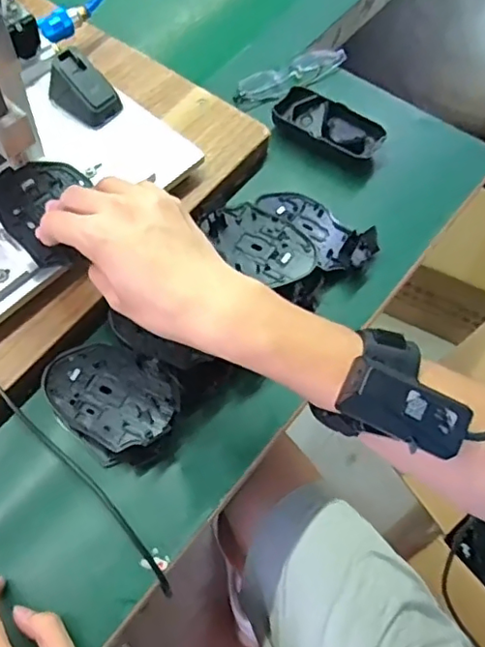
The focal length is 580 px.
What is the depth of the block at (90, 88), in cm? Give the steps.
Edge pixels: (52, 58), (113, 119)
Physical size ≈ 7.8 cm
Apparent size = √((113 - 52)² + (119 - 58)²) = 86 px
Depth = focal length × physical size / apparent size = 580 × 7.8 / 86 = 52.6 cm
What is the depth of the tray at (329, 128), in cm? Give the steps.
Edge pixels: (275, 103), (377, 149)
Physical size ≈ 11.2 cm
Apparent size = √((377 - 275)² + (149 - 103)²) = 112 px
Depth = focal length × physical size / apparent size = 580 × 11.2 / 112 = 58.0 cm
